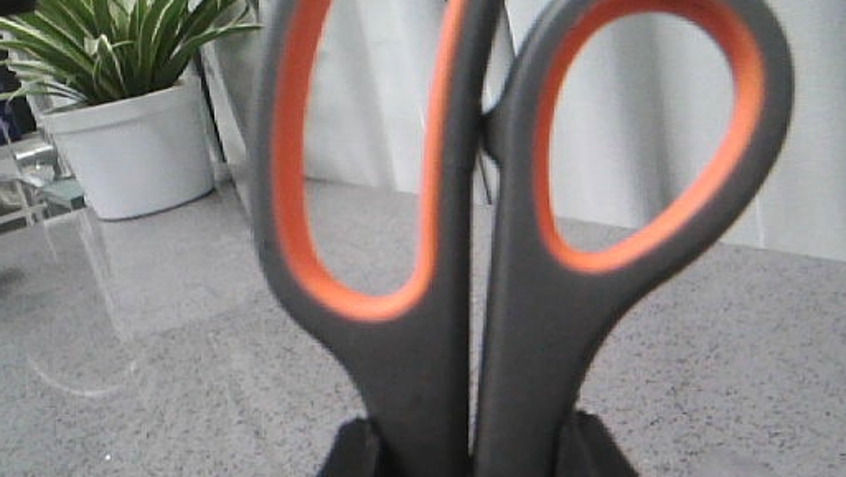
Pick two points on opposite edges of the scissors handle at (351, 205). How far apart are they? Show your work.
Actual size ≈ 3.3 cm
Endpoints: (255, 197), (469, 216)
Size in pixels = sqrt((469 - 255)^2 + (216 - 197)^2) = 215 px
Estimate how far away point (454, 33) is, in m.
0.126
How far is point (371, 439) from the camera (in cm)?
10.5
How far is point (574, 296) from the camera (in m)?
0.109
